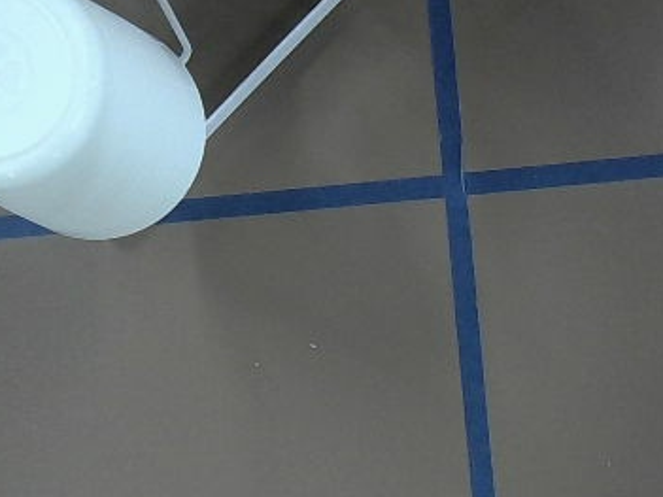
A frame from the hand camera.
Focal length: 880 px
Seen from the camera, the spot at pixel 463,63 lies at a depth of 14.9 inches.
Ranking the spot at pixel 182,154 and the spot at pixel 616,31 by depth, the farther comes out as the spot at pixel 616,31.
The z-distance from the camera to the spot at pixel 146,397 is 15.0 inches.
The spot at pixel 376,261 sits 14.8 inches from the camera.
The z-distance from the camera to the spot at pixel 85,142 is 9.3 inches.
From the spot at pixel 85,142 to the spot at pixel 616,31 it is 9.5 inches.
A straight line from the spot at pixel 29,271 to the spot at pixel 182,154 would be 5.4 inches long.
